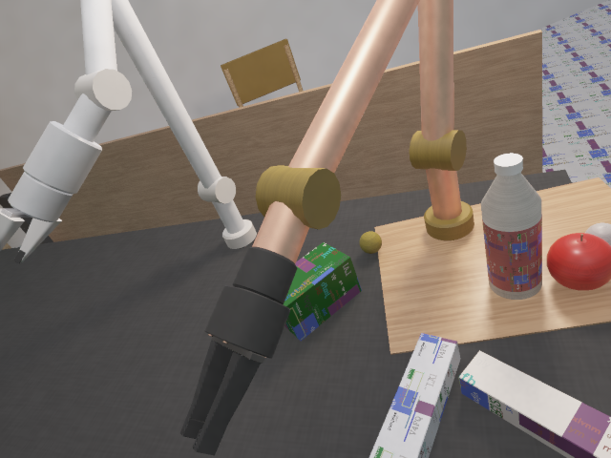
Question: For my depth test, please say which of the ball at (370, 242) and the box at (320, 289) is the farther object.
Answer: The ball

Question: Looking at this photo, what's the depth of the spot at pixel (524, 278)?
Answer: 20.9 inches

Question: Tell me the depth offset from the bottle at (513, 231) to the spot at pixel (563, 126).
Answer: 69.8 inches

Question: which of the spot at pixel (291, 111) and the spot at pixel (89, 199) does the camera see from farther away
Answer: The spot at pixel (89, 199)

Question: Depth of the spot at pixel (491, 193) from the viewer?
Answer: 19.6 inches

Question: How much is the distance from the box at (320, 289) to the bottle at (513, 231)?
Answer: 10.7 inches

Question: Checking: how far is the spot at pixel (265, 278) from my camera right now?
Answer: 14.8 inches

